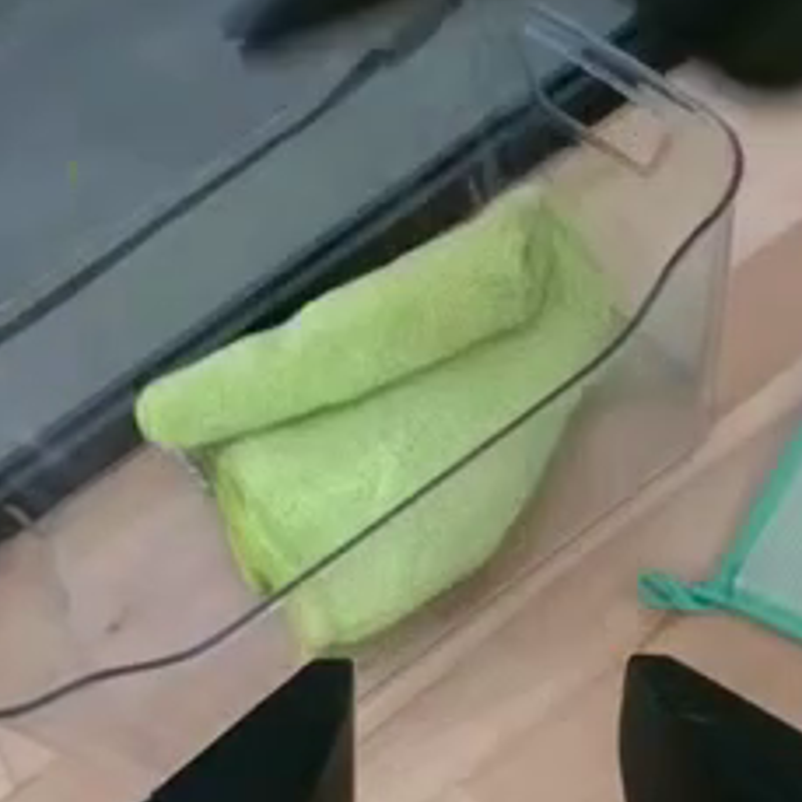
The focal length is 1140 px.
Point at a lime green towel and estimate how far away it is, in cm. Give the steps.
Location: (330, 411)
Edge pixels: (229, 526), (612, 323)
Apparent size = √((612 − 229)² + (526 − 323)²) = 433 px
True size ≈ 14.7 cm
Depth = focal length × true size / apparent size = 1140 × 14.7 / 433 = 38.7 cm
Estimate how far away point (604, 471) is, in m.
0.360
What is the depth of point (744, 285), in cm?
40.1
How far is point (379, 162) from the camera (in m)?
0.442
